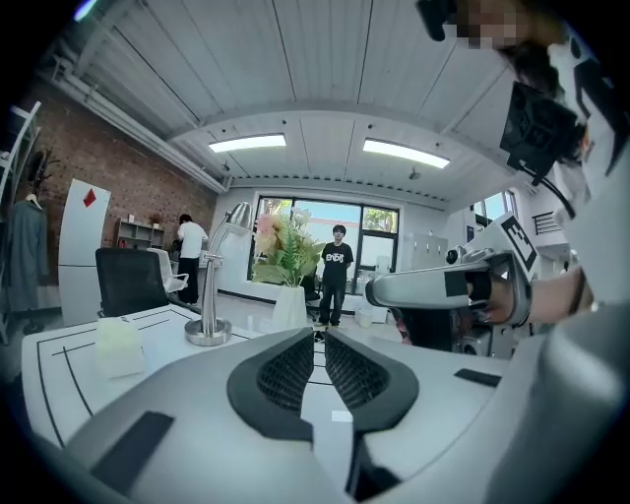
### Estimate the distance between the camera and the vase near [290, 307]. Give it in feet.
0.8ft.

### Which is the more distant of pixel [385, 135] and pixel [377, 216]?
Pixel [377, 216].

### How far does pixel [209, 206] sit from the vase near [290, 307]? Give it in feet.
13.2ft.

